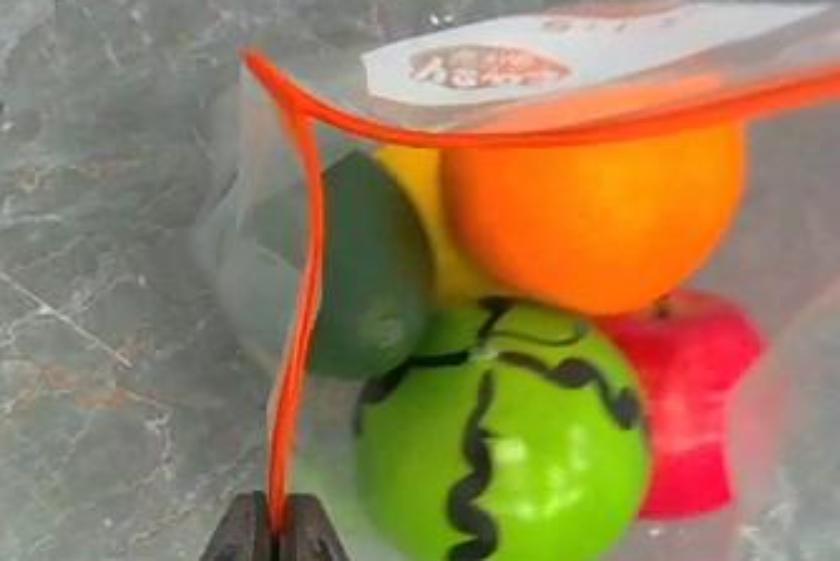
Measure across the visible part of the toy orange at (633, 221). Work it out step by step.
Actual span ≈ 7.2 cm
Opposite edges: (456, 239), (733, 211)
Span in the image = √((733 - 456)² + (239 - 211)²) = 278 px
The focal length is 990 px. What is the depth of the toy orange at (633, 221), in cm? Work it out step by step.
Distance from the camera = focal length · actual span / span in the image = 990 · 7.2 / 278 = 25.6 cm
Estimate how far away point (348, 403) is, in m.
0.35
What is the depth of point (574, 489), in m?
0.24
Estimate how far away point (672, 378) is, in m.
0.30
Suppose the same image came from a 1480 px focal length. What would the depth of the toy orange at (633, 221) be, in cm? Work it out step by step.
Distance from the camera = focal length · actual span / span in the image = 1480 · 7.2 / 278 = 38.3 cm
